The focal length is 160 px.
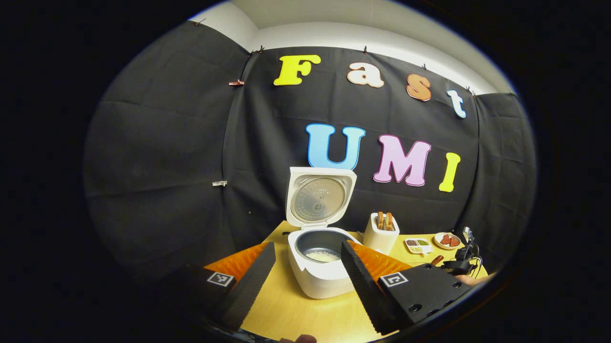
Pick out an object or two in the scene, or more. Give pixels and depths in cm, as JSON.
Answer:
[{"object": "white rice cooker", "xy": [319, 281], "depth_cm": 27.3}]

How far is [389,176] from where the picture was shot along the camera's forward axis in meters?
0.766

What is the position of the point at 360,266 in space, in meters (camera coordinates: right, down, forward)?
(0.039, 0.076, 0.088)

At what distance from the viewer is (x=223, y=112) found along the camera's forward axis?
2.547ft

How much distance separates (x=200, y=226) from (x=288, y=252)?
586mm

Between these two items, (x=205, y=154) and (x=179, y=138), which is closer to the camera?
(x=179, y=138)

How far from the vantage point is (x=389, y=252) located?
51.7 centimetres

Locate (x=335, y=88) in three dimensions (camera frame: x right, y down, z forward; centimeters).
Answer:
(16.8, -58.3, 75.5)

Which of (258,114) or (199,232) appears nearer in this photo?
(199,232)

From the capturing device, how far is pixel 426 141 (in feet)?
2.246

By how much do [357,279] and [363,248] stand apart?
0.127ft

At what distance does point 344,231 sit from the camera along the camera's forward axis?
0.537 meters

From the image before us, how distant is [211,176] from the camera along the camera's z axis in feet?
2.518

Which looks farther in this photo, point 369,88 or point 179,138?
point 369,88

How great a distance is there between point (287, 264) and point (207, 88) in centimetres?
107.5

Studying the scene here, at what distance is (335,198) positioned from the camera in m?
0.539

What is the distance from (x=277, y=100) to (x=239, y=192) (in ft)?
2.287

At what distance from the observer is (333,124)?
31.07 inches
